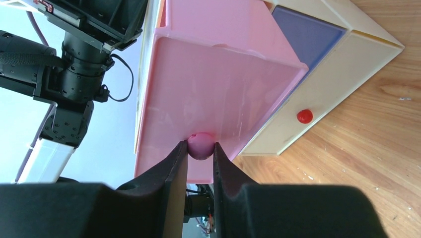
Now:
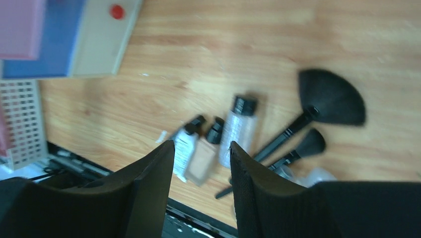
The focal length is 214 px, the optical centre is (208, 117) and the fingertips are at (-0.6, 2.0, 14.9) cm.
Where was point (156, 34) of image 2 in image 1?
[340, 147]
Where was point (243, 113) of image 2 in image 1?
out of view
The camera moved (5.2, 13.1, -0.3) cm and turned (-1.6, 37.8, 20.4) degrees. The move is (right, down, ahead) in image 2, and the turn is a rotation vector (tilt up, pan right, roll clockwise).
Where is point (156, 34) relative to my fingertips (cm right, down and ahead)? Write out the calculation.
Same point in image 1: (340, 147)
Lens distortion: small
Without the rotation = (340, 147) rotated by (1.6, -37.8, -20.4) degrees = (188, 119)
Parallax in y = 119 - 34 = 85 px
Pixels from centre = 119 - 117 = 2 px
Depth = (focal length * move down - pixels from centre * move ahead) / parallax = (214 * 13.1 - 2 * (-0.3)) / 85 = (2803.4 - (-0.6)) / 85 = 2804 / 85 = 33.0 cm
Right of the camera = (x - centre x) * depth / focal length = (156 - 208) * 33.0 / 214 = -8.0 cm
Down from the camera = (y - centre y) * depth / focal length = (34 - 117) * 33.0 / 214 = -12.8 cm
Offset = (right, down, depth) - fingertips = (-8.0, -12.8, 33.0) - (-0.6, 2.0, 14.9) = (-7.4, -14.8, 18.1) cm
Between the fingers? no
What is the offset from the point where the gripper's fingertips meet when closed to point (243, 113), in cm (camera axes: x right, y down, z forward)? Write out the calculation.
Same point in image 1: out of view, so can't triangulate
Estimated depth ~ 24.8 cm
Right of the camera = (x - centre x) * depth / focal length = (243 - 208) * 24.8 / 214 = 4.1 cm
Down from the camera = (y - centre y) * depth / focal length = (113 - 117) * 24.8 / 214 = -0.5 cm
Offset = (right, down, depth) - fingertips = (4.1, -0.5, 24.8) - (-0.6, 2.0, 14.9) = (4.7, -2.5, 9.9) cm
Between the fingers? no
